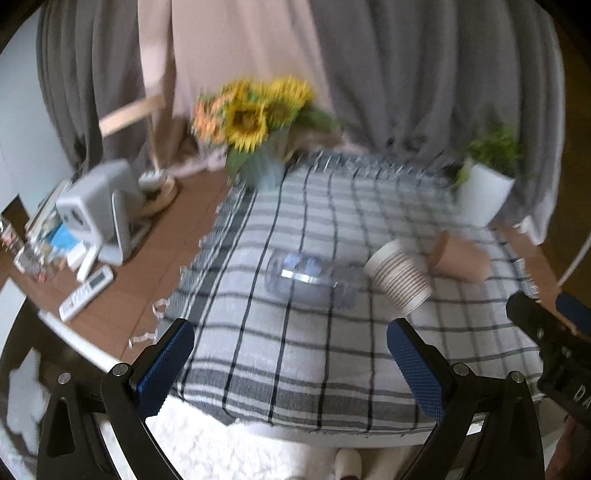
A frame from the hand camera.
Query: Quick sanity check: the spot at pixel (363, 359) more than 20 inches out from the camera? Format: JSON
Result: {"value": false}
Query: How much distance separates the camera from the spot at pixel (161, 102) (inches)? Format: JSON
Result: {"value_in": 16.4}
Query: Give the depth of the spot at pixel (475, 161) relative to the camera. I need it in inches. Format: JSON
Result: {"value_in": 15.2}
